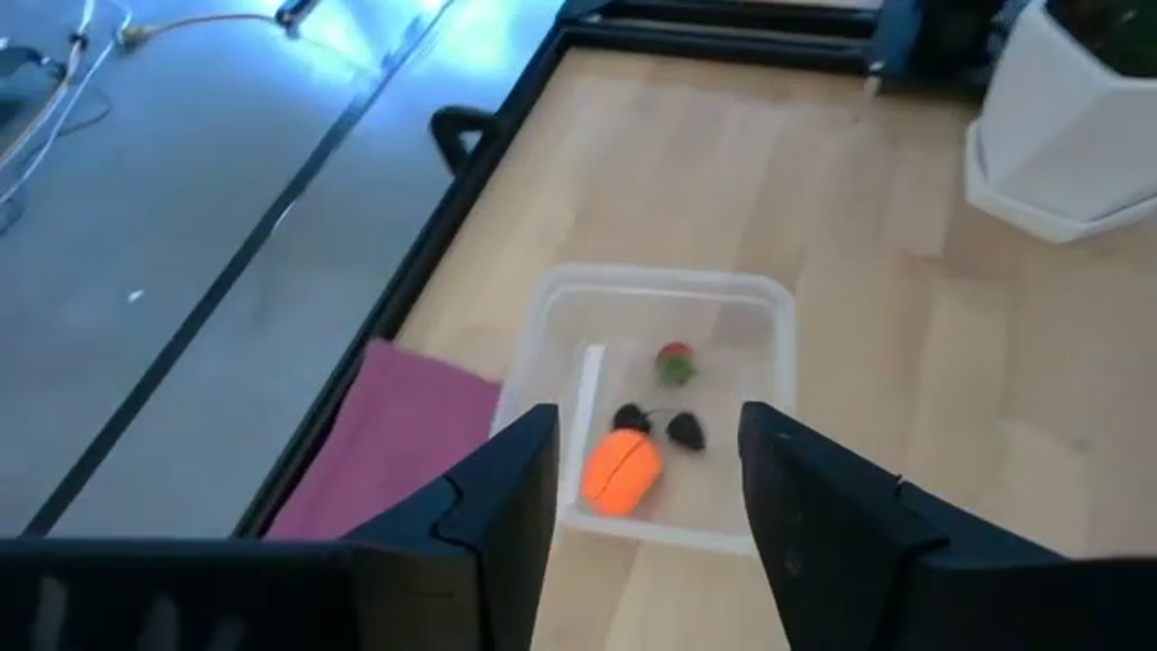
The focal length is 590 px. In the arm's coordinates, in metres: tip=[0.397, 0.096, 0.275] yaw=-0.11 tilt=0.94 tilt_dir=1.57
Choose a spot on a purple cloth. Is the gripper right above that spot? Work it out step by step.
Purple cloth: pixel (416, 415)
Where the gripper would land: (670, 624)
Gap right in the image ≈ -0.170 m
Gap up in the image ≈ 0.137 m
Image right, in the arm's axes = (cos(yaw), sin(yaw)) = (cos(-0.11), sin(-0.11)) = (0.994, -0.110)
Image up, in the arm's axes = (-sin(yaw), cos(yaw)) = (0.110, 0.994)
Move = gap right · image right + gap up · image up = -0.170 · (0.994, -0.110) + 0.137 · (0.110, 0.994) = (-0.154, 0.155) m
Goal = tip + move = (0.397, 0.096) + (-0.154, 0.155) = (0.243, 0.251) m
Length of the move = √((-0.154)² + 0.155²) = 0.218 m
Lined up (within 0.02 m)? 0.218 ≥ 0.02, so no
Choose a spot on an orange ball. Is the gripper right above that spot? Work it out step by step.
Orange ball: pixel (624, 463)
Where the gripper would land: (670, 624)
Gap right in the image ≈ -0.020 m
Gap up in the image ≈ 0.081 m
Image right, in the arm's axes = (cos(yaw), sin(yaw)) = (cos(-0.11), sin(-0.11)) = (0.994, -0.110)
Image up, in the arm's axes = (-sin(yaw), cos(yaw)) = (0.110, 0.994)
Move = gap right · image right + gap up · image up = -0.020 · (0.994, -0.110) + 0.081 · (0.110, 0.994) = (-0.011, 0.083) m
Goal = tip + move = (0.397, 0.096) + (-0.011, 0.083) = (0.386, 0.179) m
Length of the move = √((-0.011)² + 0.083²) = 0.084 m
Lined up (within 0.02 m)? 0.084 ≥ 0.02, so no
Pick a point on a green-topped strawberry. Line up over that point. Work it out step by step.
Green-topped strawberry: pixel (677, 355)
Where the gripper would land: (670, 624)
Gap right in the image ≈ 0.018 m
Gap up in the image ≈ 0.169 m
Image right, in the arm's axes = (cos(yaw), sin(yaw)) = (cos(-0.11), sin(-0.11)) = (0.994, -0.110)
Image up, in the arm's axes = (-sin(yaw), cos(yaw)) = (0.110, 0.994)
Move = gap right · image right + gap up · image up = 0.018 · (0.994, -0.110) + 0.169 · (0.110, 0.994) = (0.036, 0.166) m
Goal = tip + move = (0.397, 0.096) + (0.036, 0.166) = (0.433, 0.262) m
Length of the move = √(0.036² + 0.166²) = 0.170 m
Lined up before moving (within 0.02 m)? 0.170 ≥ 0.02, so no
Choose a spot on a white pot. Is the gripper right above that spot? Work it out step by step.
White pot: pixel (1062, 134)
Where the gripper would land: (670, 624)
Gap right in the image ≈ 0.264 m
Gap up in the image ≈ 0.255 m
Image right, in the arm's axes = (cos(yaw), sin(yaw)) = (cos(-0.11), sin(-0.11)) = (0.994, -0.110)
Image up, in the arm's axes = (-sin(yaw), cos(yaw)) = (0.110, 0.994)
Move = gap right · image right + gap up · image up = 0.264 · (0.994, -0.110) + 0.255 · (0.110, 0.994) = (0.290, 0.224) m
Goal = tip + move = (0.397, 0.096) + (0.290, 0.224) = (0.687, 0.320) m
Length of the move = √(0.290² + 0.224²) = 0.366 m
Lined up (within 0.02 m)? 0.366 ≥ 0.02, so no
